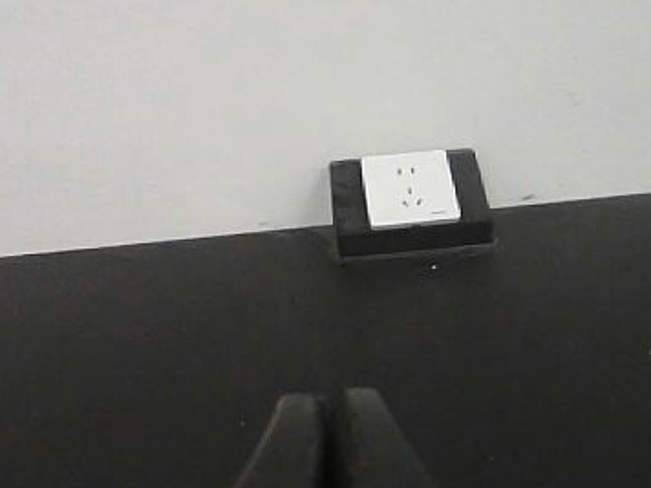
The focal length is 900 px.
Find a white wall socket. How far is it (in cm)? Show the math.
Position in the image: (410, 189)
Endpoints: (364, 193), (453, 184)
Size in pixels = √((453 − 364)² + (193 − 184)²) = 89 px
Real size ≈ 8.6 cm
Depth = focal length × real size / size in pixels = 900 × 8.6 / 89 = 87.0 cm
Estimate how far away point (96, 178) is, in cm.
89.5
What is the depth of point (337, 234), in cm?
83.5
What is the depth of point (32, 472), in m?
0.571
